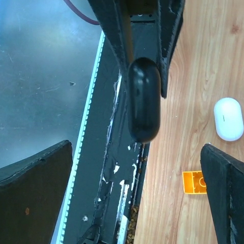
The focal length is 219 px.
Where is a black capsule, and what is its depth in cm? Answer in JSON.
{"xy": [143, 107], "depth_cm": 15.7}
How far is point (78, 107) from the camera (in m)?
0.434
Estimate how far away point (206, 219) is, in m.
0.332
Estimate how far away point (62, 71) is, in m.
0.462
